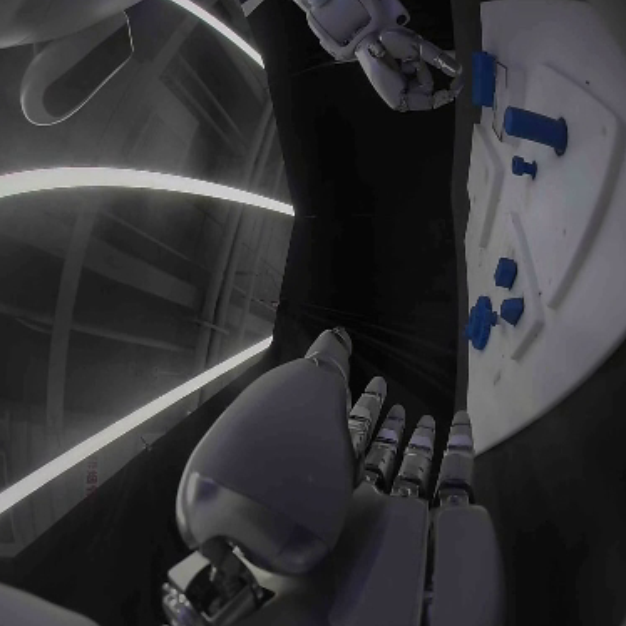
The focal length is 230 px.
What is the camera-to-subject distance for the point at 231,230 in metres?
2.14

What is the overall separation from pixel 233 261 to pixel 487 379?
7.490ft

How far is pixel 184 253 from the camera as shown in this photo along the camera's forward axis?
2134 mm

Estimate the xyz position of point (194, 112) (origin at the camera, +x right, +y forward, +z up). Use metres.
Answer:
(-1.249, 1.945, 1.778)

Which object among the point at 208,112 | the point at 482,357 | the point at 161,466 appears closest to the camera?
the point at 482,357

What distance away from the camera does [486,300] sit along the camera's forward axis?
0.24 meters

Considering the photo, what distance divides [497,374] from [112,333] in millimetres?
2444

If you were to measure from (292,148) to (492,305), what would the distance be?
5.195ft

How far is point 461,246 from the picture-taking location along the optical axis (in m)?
0.46

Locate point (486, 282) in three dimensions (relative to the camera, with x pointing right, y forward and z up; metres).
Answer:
(0.239, 0.262, 0.040)

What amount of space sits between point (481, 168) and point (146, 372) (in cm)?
266.4

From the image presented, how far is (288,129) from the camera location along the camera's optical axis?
1388 mm

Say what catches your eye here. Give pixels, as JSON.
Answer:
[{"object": "board", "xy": [571, 258]}]

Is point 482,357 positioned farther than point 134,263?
No

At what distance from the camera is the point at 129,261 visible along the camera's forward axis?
162.8 cm

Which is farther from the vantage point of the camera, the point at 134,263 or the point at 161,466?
the point at 134,263

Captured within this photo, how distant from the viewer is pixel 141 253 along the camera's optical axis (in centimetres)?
172.8

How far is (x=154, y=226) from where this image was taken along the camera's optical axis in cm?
179.7
